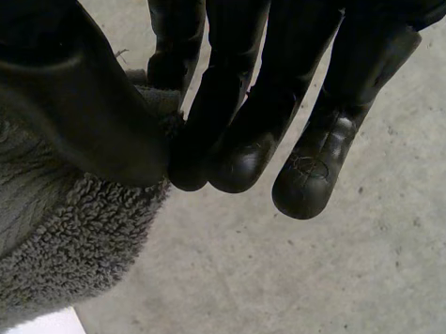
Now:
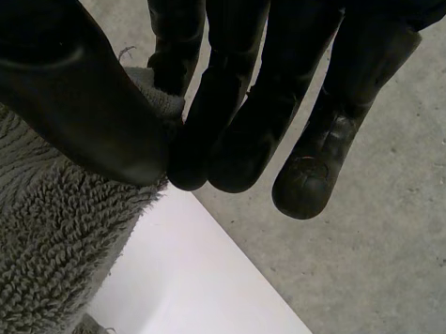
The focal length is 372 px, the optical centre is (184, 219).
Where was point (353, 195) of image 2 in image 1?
out of view
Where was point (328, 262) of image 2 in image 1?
out of view
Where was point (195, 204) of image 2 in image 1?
[70, 316]
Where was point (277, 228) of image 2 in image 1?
out of view
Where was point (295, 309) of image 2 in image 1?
out of view
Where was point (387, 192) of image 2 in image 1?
out of view
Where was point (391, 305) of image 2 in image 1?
out of view
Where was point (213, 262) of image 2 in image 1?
out of view
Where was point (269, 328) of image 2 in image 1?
out of view
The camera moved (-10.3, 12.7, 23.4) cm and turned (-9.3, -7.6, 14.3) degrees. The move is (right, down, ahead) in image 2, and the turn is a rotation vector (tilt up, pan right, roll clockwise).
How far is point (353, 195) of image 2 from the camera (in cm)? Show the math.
In image 1: out of view, so can't triangulate
Depth by eye ≈ 50.3 cm
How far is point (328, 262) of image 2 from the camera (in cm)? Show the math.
In image 1: out of view, so can't triangulate
Depth by eye ≈ 53.5 cm
